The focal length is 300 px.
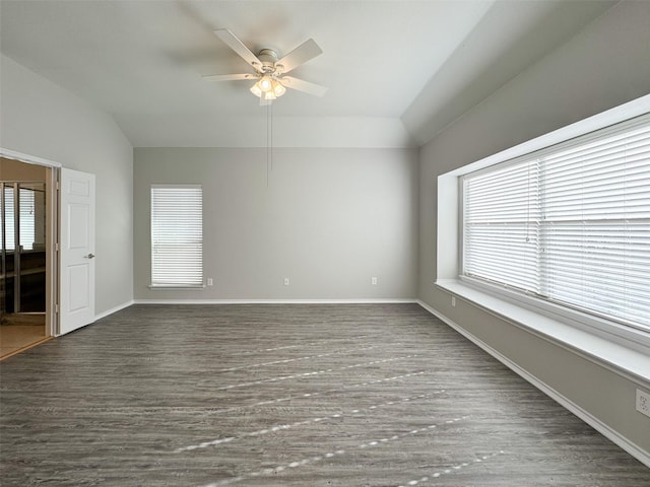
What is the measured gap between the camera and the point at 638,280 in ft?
6.63

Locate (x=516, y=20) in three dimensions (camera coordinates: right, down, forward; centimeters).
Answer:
(147, -172, 229)

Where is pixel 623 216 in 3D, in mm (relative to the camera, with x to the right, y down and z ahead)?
(2115, -191, 2113)

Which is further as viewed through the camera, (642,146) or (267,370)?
(267,370)

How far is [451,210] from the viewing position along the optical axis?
182 inches

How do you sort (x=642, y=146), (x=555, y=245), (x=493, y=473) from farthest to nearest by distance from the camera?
(x=555, y=245) > (x=642, y=146) > (x=493, y=473)

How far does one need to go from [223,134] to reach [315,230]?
2.29 m

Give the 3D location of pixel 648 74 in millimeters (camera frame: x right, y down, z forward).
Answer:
(1802, -942, 1659)

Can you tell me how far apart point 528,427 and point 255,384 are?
6.77 feet

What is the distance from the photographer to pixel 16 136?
320cm

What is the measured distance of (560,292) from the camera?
2.71 metres

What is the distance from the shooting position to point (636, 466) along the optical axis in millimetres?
1683

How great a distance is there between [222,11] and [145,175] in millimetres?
3796

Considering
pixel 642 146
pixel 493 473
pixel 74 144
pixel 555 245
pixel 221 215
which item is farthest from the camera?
pixel 221 215

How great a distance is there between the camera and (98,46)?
2.93 metres

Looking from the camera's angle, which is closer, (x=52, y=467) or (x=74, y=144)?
(x=52, y=467)

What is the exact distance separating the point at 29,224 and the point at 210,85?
3.60 m

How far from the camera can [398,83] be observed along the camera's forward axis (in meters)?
3.70

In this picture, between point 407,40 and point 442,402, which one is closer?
point 442,402

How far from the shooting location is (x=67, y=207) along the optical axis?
382cm

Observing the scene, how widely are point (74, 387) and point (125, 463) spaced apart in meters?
1.30

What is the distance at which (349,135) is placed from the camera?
5.18 metres

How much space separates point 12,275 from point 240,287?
331 centimetres
